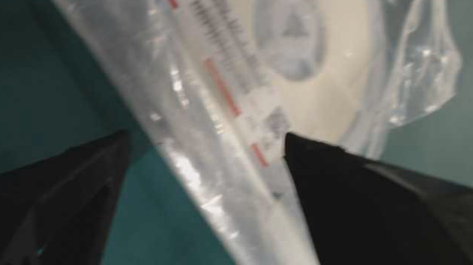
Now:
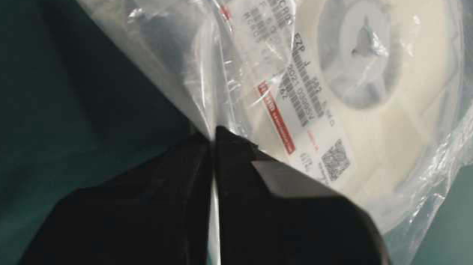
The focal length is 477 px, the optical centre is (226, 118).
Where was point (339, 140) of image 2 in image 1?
[278, 106]
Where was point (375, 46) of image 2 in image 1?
[304, 29]
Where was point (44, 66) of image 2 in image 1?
[32, 40]
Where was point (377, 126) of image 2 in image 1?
[311, 94]
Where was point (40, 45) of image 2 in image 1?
[28, 23]
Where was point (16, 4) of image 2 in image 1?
out of view
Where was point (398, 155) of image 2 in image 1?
[332, 119]
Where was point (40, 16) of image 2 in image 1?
[27, 1]
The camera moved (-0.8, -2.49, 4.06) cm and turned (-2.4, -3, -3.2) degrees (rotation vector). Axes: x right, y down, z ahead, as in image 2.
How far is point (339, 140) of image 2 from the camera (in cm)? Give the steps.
In image 1: (278, 106)
Lens distortion: small
With the camera's turn undone = (278, 106) rotated by (2.4, 3, 3.2) degrees = (305, 89)
Shift in y = 89 − 140 = -51 px
Pixels from centre = 89 − 118 = -29 px
Depth = (focal length × move down − pixels from centre × move ahead) ÷ shift = (477 × (-2.49) − (-29) × 4.06) ÷ (-51) = (-1187.73 − (-117.74)) ÷ (-51) = -1069.99 ÷ (-51) = 21.0 cm
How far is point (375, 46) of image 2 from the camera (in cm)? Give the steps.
In image 1: (304, 29)
Lens distortion: small
With the camera's turn undone = (304, 29) rotated by (2.4, 3, 3.2) degrees = (336, 12)
Shift in x = 336 − 375 = -39 px
Pixels from centre = 336 − 226 = 110 px
Depth = (focal length × move right − pixels from centre × move ahead) ÷ shift = (477 × (-0.8) − 110 × 4.06) ÷ (-39) = (-381.6 − 446.6) ÷ (-39) = -828.2 ÷ (-39) = 21.2 cm
